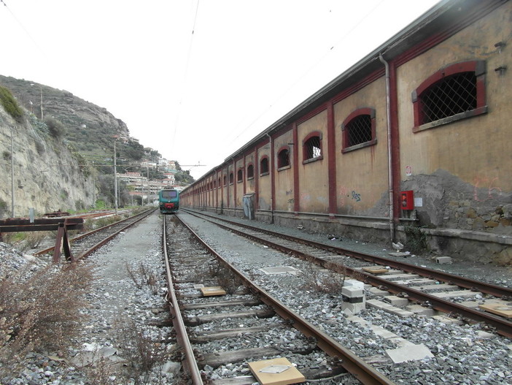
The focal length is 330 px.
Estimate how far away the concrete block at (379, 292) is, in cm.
533.2
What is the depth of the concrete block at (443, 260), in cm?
762.5
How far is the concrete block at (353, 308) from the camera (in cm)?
452.3
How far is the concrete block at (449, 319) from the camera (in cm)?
410.5
